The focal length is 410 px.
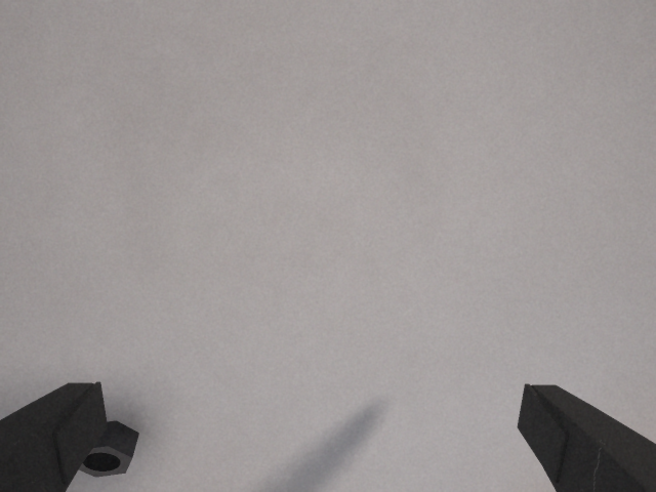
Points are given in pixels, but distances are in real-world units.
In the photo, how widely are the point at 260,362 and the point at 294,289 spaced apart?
35mm

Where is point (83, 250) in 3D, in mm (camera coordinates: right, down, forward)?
(-67, 1, 113)

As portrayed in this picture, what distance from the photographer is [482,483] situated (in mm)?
221

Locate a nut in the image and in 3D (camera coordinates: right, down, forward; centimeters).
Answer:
(114, 444), at (-7.7, 7.2, 15.0)

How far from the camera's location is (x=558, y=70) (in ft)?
0.329

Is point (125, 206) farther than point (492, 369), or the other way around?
point (492, 369)

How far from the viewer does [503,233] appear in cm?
12.7

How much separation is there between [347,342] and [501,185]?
0.073 metres

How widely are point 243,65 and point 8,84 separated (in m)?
0.050

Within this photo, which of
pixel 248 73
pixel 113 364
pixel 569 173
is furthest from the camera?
pixel 113 364

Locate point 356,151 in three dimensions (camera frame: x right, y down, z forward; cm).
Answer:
(0.7, -2.4, 10.6)

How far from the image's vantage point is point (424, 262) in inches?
5.11

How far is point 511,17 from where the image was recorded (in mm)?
92

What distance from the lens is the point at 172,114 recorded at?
96 millimetres

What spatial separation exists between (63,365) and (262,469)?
3.91 inches

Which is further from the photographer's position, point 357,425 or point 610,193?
point 357,425

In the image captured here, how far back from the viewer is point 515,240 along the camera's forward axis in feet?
0.422

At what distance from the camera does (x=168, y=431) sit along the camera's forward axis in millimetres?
164
